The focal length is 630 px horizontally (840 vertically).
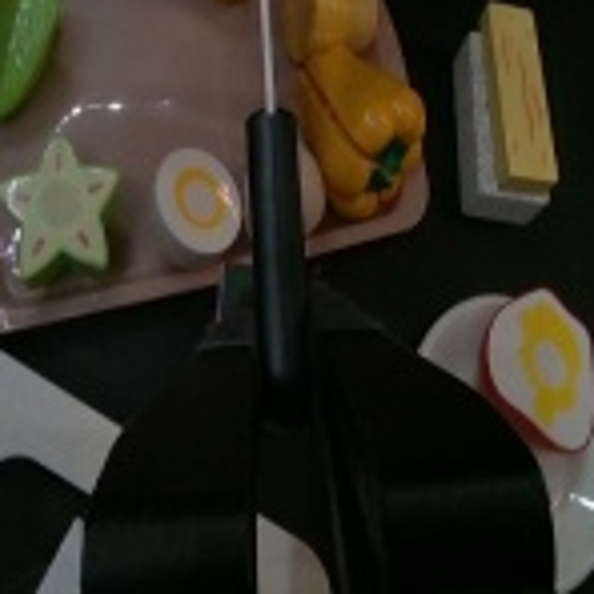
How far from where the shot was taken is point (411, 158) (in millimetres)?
258

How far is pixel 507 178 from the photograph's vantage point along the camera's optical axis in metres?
0.266

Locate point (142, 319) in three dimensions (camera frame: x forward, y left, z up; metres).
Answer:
(0.248, 0.061, -0.006)

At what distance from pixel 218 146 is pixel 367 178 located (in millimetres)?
66

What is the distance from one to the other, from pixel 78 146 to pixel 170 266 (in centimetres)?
5.6

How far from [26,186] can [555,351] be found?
0.214m

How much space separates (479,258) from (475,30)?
0.093 m

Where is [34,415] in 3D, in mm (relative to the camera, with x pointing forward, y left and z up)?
(221, 93, -31)

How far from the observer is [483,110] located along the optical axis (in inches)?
11.14

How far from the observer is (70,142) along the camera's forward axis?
256 millimetres

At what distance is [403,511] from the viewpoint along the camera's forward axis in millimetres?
76

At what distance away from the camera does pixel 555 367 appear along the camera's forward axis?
257 millimetres

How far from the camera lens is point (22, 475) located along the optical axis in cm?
22.5

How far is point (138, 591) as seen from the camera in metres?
0.073

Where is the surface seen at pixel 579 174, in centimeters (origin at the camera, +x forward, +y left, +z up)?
(30.8, -13.7, 4.5)

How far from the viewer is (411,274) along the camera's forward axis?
0.278m

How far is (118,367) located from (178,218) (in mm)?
49

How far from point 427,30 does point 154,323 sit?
0.172 meters
